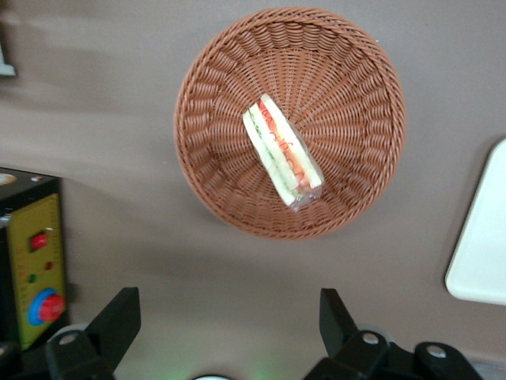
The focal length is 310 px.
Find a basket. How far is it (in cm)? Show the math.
Location: (349, 71)
Endpoints: (175, 123), (404, 123)
Apparent size = 404 - 175 = 229 px
Actual size ≈ 28.8 cm
Distance = focal length * actual size / apparent size = 310 * 28.8 / 229 = 39.0 cm
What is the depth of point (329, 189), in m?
0.453
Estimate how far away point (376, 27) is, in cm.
39.2
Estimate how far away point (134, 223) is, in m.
0.511
